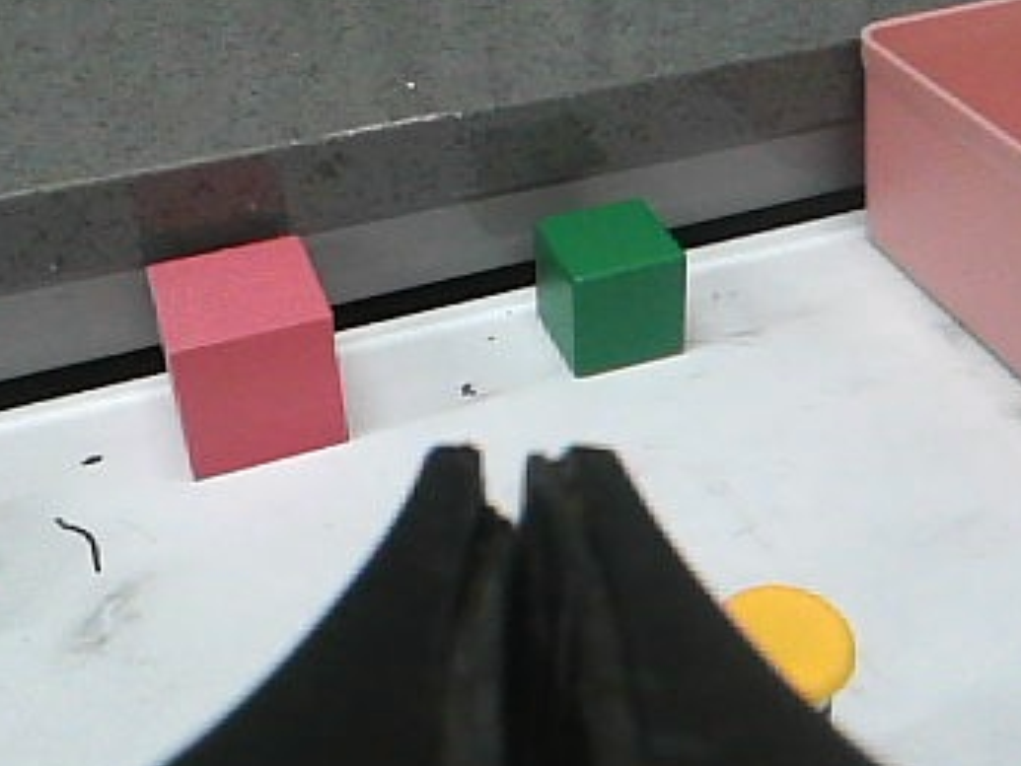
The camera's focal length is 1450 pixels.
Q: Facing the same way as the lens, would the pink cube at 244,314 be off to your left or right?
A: Left
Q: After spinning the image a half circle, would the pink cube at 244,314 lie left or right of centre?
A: Right
